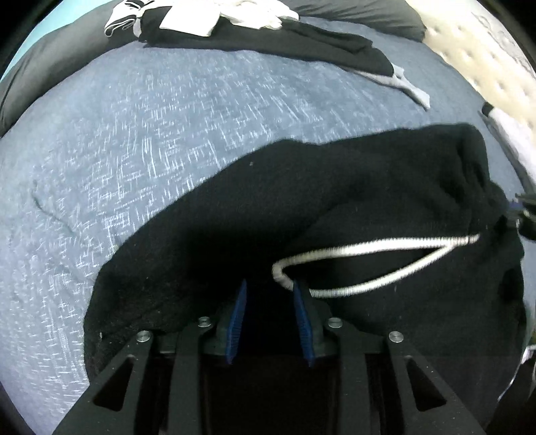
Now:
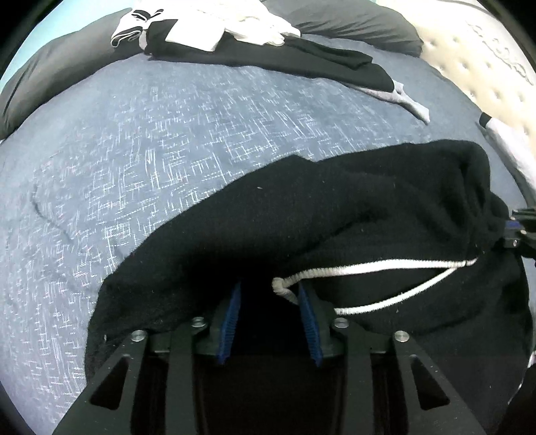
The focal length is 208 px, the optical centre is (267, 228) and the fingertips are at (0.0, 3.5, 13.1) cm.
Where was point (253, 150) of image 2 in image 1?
[248, 136]
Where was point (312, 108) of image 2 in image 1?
[309, 93]
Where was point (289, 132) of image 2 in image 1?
[284, 118]
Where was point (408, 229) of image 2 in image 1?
[404, 208]
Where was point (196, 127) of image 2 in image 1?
[192, 114]
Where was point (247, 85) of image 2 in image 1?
[242, 70]
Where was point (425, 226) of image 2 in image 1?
[422, 205]
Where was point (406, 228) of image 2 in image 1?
[402, 207]
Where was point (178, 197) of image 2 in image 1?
[175, 185]
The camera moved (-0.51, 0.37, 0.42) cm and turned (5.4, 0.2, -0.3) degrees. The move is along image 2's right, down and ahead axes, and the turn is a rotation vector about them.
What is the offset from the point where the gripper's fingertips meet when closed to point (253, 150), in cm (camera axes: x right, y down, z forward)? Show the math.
In image 1: (248, 136)
Lens distortion: small
Without the rotation = (248, 136) rotated by (-5.4, -0.2, 0.3) degrees = (248, 158)
Shift in y = 158 - 150 = 8 px, too small to triangulate
Depth by eye ≈ 17.3 cm
Right of the camera ≈ -1.3 cm
Down from the camera ≈ -6.8 cm
Offset = (right, down, depth) - fingertips = (-1.3, -6.8, 17.3) - (0.0, 3.5, 13.1) = (-1.3, -10.3, 4.2) cm
Would the fingertips close on that exact spot? no
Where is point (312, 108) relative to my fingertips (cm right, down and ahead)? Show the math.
In image 1: (309, 93)
Lens distortion: too large to triangulate
Depth by eye ≈ 21.7 cm
Right of the camera ≈ 5.4 cm
Down from the camera ≈ -14.6 cm
Offset = (right, down, depth) - fingertips = (5.4, -14.6, 21.7) - (0.0, 3.5, 13.1) = (5.4, -18.1, 8.6) cm
Would the fingertips close on that exact spot? no
